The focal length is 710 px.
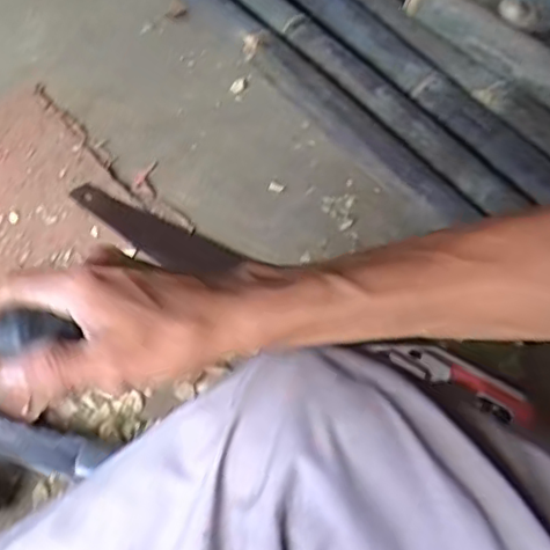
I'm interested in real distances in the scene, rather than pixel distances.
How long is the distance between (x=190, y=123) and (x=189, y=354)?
61.9 centimetres

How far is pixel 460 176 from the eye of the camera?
79.1 centimetres

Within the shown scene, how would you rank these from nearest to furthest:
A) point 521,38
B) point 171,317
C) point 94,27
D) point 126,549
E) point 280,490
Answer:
point 171,317
point 280,490
point 126,549
point 521,38
point 94,27

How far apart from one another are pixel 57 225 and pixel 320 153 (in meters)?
0.33

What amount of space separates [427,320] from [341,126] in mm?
523

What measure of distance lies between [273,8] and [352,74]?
7.43 inches

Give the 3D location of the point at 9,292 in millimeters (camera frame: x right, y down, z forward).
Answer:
(-132, 9, 342)

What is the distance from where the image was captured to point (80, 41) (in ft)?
3.37

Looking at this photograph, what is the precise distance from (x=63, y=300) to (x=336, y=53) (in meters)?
0.68

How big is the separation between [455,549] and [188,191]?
536 millimetres

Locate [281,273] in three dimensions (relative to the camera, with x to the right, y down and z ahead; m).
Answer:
(0.002, -0.001, 0.359)

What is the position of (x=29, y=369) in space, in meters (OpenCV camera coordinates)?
(-0.115, 0.045, 0.329)

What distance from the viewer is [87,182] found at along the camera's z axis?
82.9 centimetres

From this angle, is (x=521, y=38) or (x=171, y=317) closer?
(x=171, y=317)

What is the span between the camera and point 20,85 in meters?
0.95

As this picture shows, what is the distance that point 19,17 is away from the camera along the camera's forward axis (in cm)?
105.4

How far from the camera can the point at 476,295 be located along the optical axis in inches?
14.11

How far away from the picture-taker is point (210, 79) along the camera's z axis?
951 mm

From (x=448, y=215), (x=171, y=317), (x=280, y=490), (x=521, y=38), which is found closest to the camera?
(x=171, y=317)

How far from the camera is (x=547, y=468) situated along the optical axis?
0.40m

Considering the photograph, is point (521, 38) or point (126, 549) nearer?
point (126, 549)

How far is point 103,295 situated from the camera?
32.9 cm

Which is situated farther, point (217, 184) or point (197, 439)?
point (217, 184)
